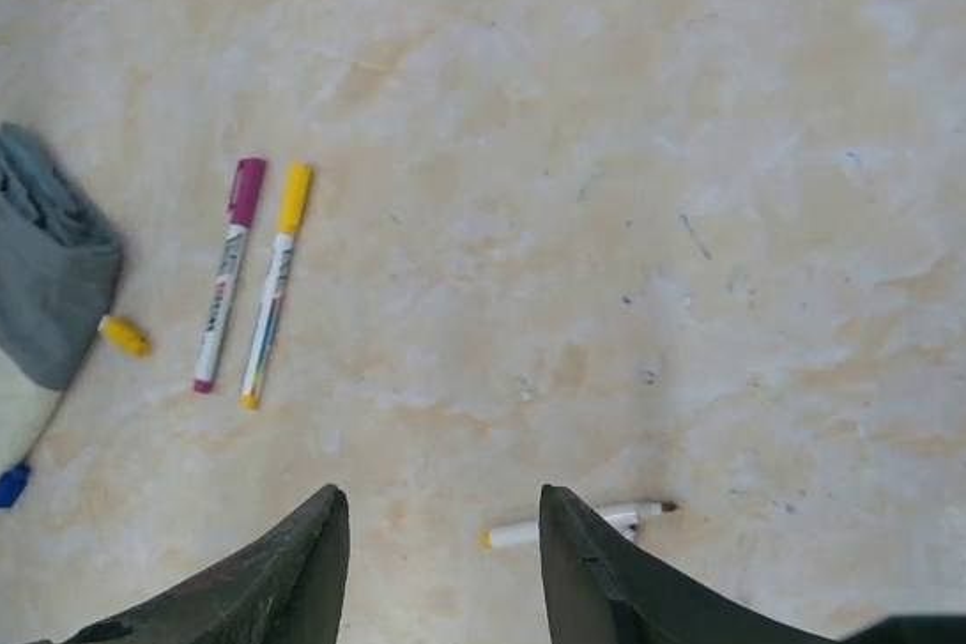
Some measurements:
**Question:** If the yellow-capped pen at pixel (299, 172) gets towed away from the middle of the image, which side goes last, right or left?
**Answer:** Right

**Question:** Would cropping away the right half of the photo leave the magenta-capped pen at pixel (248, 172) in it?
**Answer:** Yes

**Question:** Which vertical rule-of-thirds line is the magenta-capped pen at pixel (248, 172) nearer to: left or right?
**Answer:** Left

